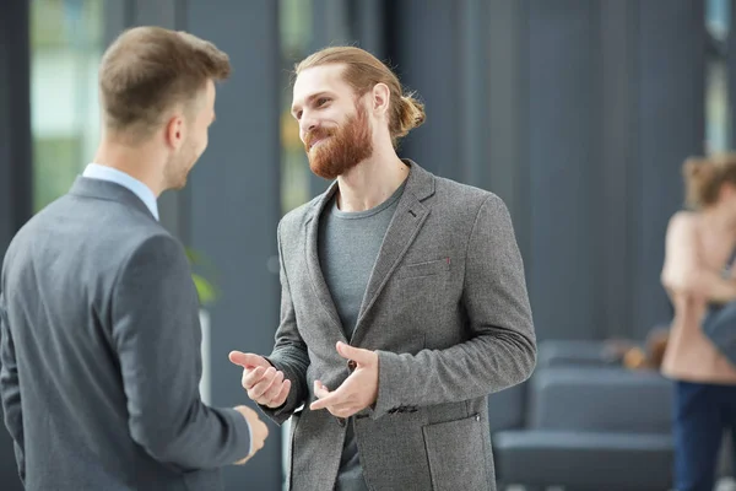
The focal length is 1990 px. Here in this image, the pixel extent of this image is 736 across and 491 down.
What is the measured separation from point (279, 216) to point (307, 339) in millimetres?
5199

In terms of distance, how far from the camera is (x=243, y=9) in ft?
28.3

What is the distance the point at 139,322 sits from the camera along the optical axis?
117 inches

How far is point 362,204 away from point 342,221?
5 centimetres

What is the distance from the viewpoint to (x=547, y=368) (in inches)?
516

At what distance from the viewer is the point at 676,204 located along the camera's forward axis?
16383 millimetres

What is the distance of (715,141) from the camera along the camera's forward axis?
16247 mm

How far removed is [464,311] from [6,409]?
0.86m

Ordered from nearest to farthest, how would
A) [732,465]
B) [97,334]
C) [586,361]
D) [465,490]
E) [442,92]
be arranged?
[97,334], [465,490], [732,465], [586,361], [442,92]

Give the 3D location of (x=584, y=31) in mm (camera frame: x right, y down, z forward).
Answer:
(1909, -1887, 17586)

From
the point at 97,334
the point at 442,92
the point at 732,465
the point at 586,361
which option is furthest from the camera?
the point at 442,92

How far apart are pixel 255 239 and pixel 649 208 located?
27.4 feet

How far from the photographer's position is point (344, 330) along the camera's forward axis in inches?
143

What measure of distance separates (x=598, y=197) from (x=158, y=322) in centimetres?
1463

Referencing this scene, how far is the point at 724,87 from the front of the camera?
15.6 m

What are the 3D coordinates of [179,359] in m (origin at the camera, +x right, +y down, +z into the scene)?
(-0.29, 0.17, 3.03)

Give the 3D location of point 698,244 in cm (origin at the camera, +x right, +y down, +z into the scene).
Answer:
(131, 0, 788)

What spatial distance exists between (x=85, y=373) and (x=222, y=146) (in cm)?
566

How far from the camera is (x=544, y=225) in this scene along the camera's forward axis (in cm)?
1760

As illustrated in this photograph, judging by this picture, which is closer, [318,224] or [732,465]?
[318,224]

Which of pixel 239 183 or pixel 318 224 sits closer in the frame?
pixel 318 224

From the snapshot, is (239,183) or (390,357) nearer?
(390,357)

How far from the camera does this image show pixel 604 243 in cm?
1744
